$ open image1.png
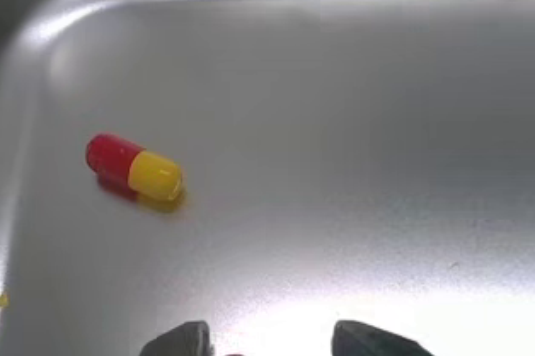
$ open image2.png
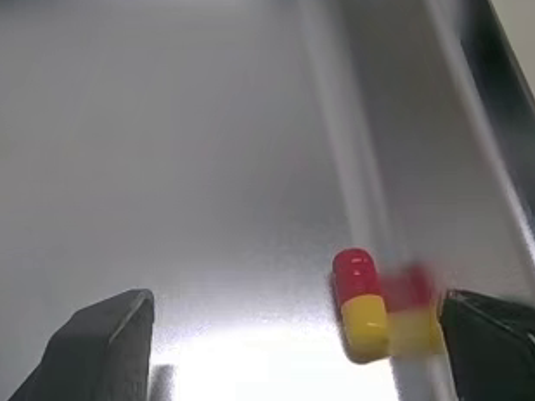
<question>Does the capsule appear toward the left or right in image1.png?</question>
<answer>left</answer>
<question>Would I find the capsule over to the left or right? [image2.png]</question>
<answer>right</answer>
